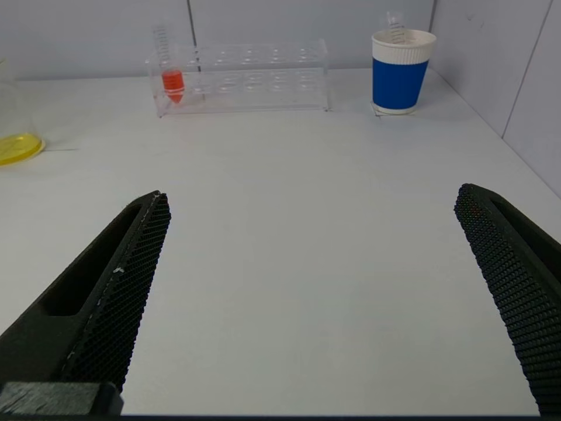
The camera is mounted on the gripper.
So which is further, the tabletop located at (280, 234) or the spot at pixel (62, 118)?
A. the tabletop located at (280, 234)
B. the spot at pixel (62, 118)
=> B
